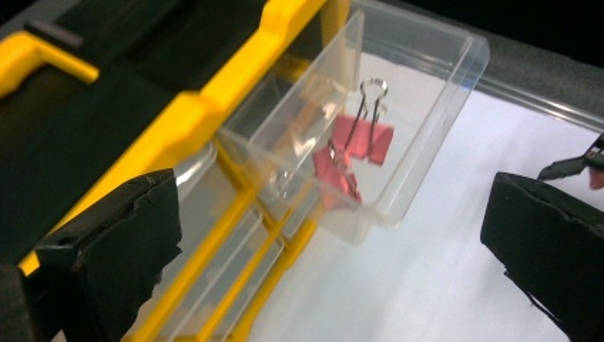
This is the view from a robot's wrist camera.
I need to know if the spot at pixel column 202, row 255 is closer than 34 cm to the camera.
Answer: yes
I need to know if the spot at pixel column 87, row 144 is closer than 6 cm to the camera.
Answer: no
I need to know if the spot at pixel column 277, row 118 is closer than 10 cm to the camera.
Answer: no
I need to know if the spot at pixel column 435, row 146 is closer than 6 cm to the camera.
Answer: no
